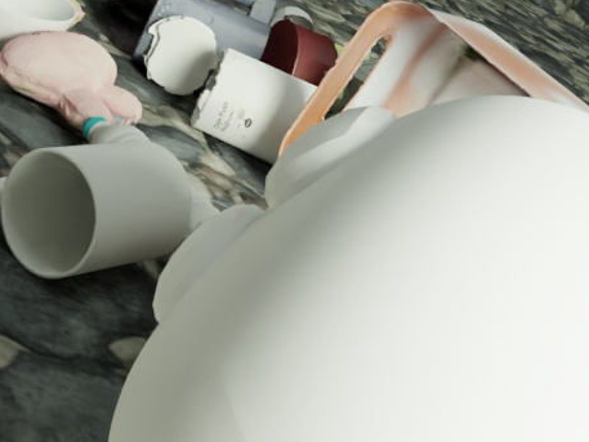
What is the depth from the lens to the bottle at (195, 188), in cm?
80.0
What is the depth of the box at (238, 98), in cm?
100.3
